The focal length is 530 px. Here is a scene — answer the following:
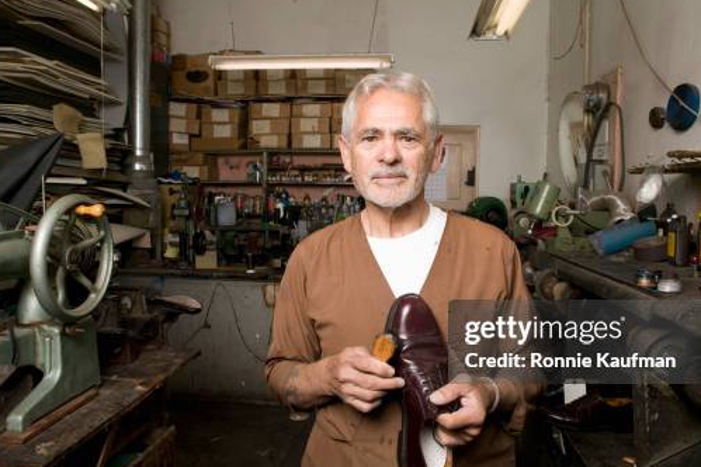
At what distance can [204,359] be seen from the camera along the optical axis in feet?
13.6

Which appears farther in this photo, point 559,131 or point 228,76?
point 228,76

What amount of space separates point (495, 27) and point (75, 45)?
2991mm

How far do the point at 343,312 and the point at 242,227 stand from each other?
3656 mm

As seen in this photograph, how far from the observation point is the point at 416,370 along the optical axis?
958 mm

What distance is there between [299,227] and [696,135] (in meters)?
3.25

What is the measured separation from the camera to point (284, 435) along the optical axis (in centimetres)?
369

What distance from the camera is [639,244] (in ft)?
7.08

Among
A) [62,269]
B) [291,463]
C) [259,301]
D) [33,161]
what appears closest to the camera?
[62,269]

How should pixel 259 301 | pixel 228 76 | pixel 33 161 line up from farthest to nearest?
1. pixel 228 76
2. pixel 259 301
3. pixel 33 161

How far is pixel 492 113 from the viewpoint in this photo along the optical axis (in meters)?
5.85

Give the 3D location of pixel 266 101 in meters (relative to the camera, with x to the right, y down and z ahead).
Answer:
(-0.89, -1.39, 5.69)

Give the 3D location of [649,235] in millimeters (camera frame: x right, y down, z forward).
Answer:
(1360, 10, 2360)

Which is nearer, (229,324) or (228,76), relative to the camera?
(229,324)

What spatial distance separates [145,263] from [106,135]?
1.06m

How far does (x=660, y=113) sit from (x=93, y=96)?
12.9 feet

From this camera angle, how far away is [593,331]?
135 cm

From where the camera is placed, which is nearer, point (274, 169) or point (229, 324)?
point (229, 324)

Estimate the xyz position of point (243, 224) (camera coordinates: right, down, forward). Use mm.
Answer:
(-938, -78, 4715)

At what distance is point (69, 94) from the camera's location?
3.90 m

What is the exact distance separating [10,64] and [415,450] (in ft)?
11.5

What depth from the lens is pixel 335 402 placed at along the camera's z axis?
1125 mm

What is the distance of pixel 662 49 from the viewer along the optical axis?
309cm
